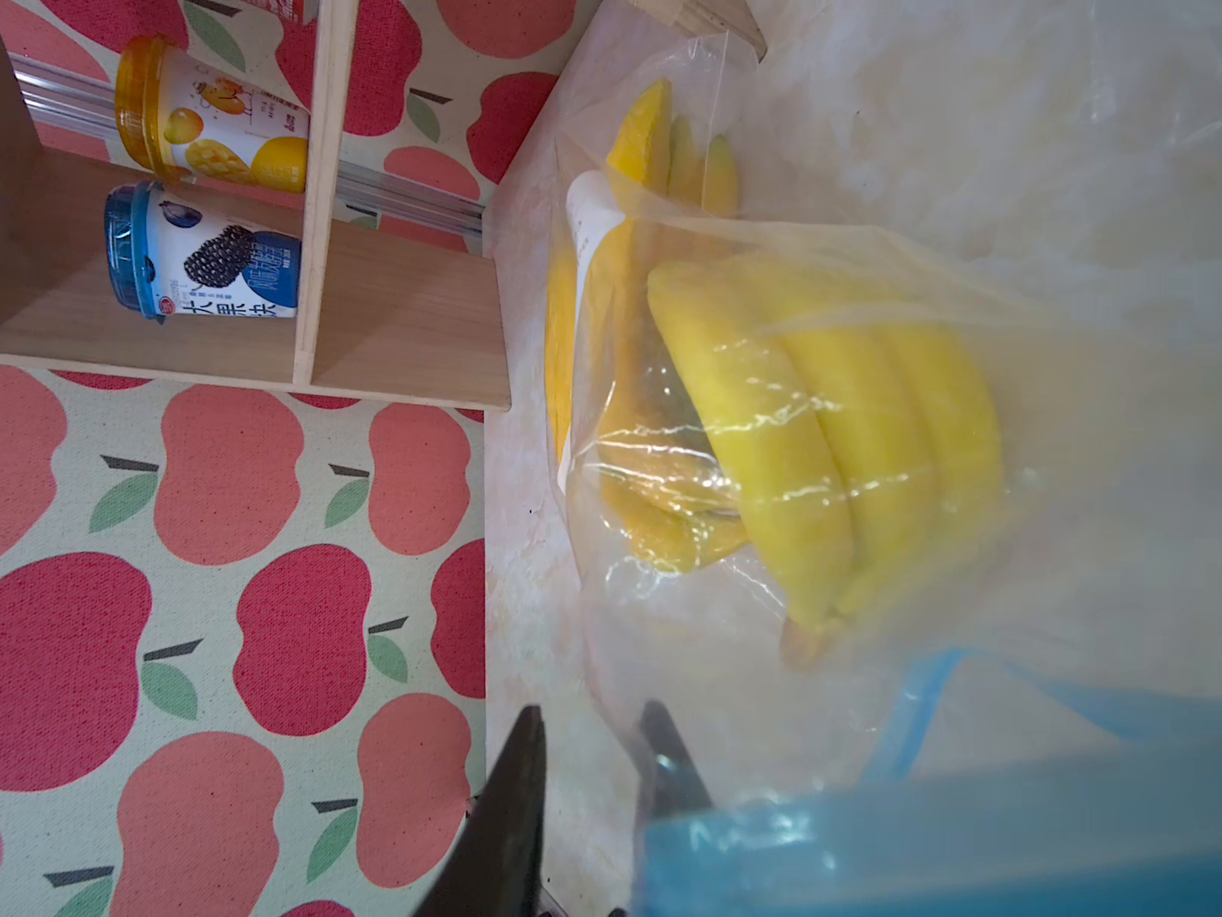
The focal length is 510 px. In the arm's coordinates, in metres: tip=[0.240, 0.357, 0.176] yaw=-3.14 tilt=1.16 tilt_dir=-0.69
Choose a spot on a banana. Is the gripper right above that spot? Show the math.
Banana: pixel (747, 390)
Where the gripper would land: (1006, 649)
Gap right in the image ≈ -0.009 m
Gap up in the image ≈ 0.072 m
Image right, in the arm's axes = (cos(yaw), sin(yaw)) = (cos(-3.14), sin(-3.14)) = (-1.000, -0.002)
Image up, in the arm's axes = (-sin(yaw), cos(yaw)) = (0.002, -1.000)
Move = gap right · image right + gap up · image up = -0.009 · (-1.000, -0.002) + 0.072 · (0.002, -1.000) = (0.009, -0.072) m
Goal = tip + move = (0.240, 0.357) + (0.009, -0.072) = (0.249, 0.285) m
Length of the move = √(0.009² + (-0.072)²) = 0.073 m
Lined up (within 0.02 m)? 0.073 ≥ 0.02, so no
